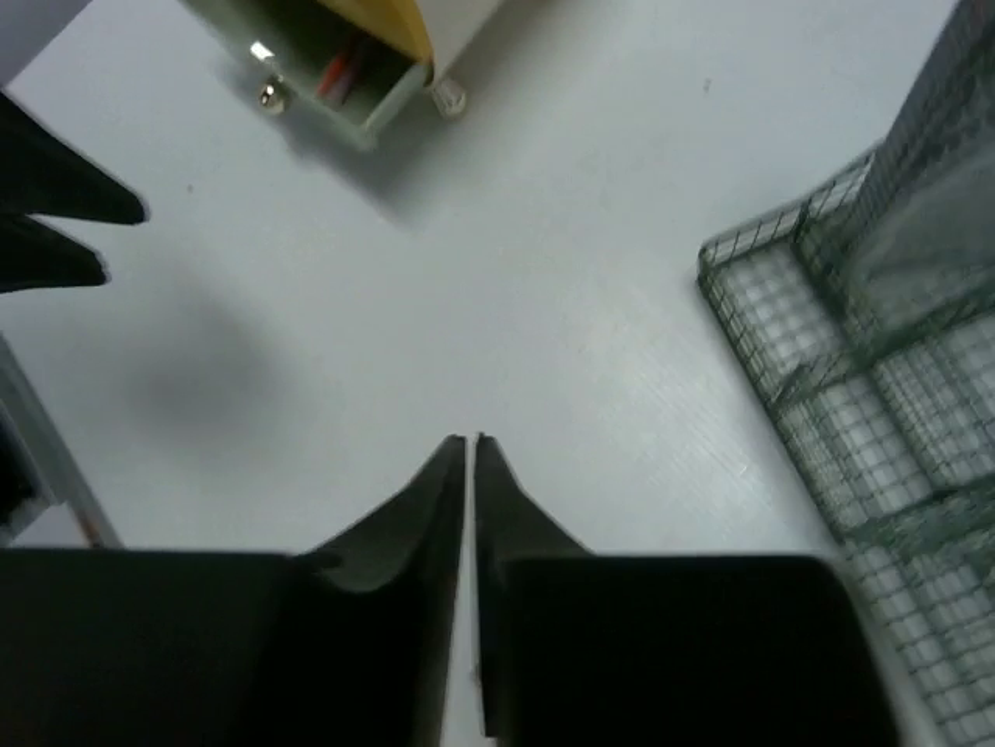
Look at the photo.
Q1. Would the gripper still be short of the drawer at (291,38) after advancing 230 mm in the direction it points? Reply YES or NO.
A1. YES.

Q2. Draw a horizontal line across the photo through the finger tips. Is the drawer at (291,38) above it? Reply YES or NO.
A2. YES.

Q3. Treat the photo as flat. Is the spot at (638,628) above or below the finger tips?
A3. Below.

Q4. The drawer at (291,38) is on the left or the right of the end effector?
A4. left

